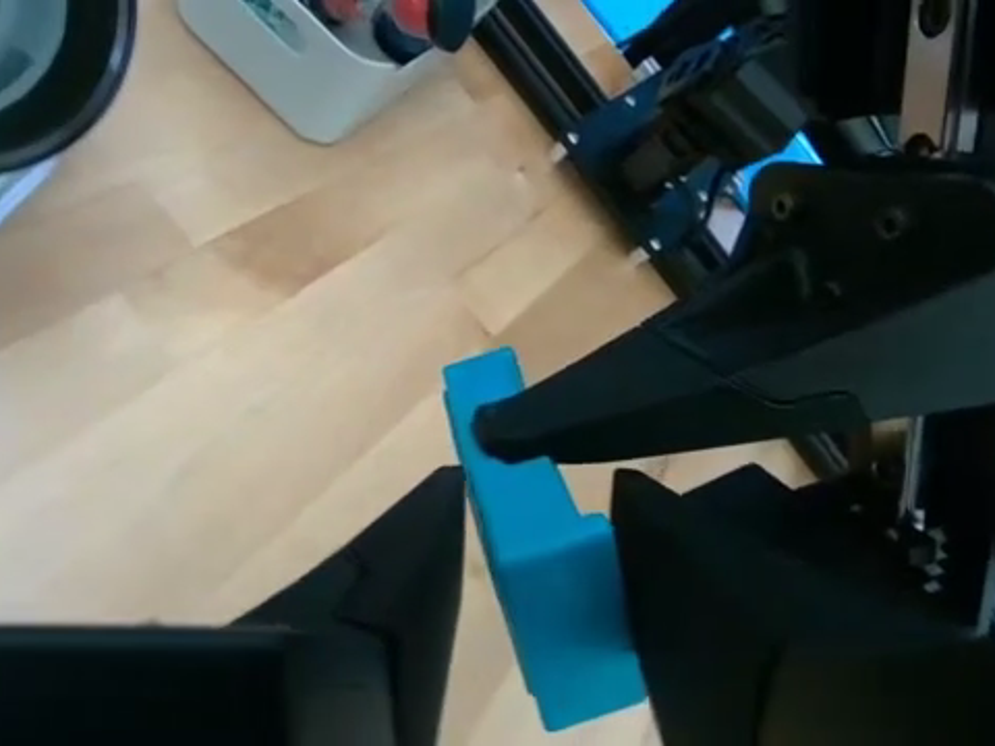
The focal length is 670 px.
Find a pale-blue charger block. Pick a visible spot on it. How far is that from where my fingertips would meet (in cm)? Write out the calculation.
Where the fingertips would meet: pixel (534, 496), depth ≈ 11.0 cm
Pale-blue charger block: pixel (552, 556), depth ≈ 8.8 cm
Ahead = object depth - fingertip depth = 8.8 - 11.0 = -2.2 cm
Right of the fingertips ≈ 0.0 cm
Down from the fingertips ≈ 0.4 cm
Distance = sqrt(ahead^2 + right^2 + down^2) = sqrt((-2.2)^2 + 0.0^2 + 0.4^2) = 2.2 cm
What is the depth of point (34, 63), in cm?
23.1
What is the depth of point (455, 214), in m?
0.463
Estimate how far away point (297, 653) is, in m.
0.036
